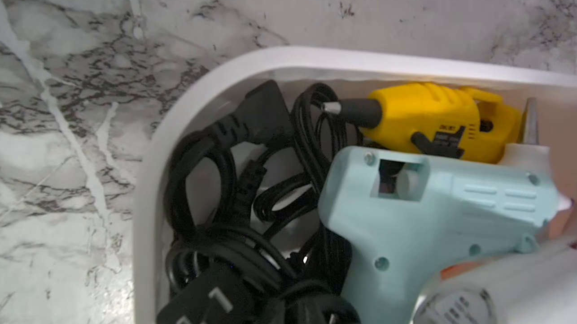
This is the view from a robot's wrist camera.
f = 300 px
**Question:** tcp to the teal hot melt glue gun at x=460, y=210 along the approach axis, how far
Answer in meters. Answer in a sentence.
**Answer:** The forward offset of the teal hot melt glue gun at x=460, y=210 from the gripper's fingertips along the gripper's pointing direction is 0.026 meters.

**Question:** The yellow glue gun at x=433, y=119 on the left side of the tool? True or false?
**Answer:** False

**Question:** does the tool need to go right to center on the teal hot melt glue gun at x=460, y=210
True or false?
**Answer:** True

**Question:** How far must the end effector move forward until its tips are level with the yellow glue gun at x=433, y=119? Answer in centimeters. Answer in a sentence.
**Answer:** The remaining forward travel before the fingers are even with the yellow glue gun at x=433, y=119 is 6.2 centimeters.

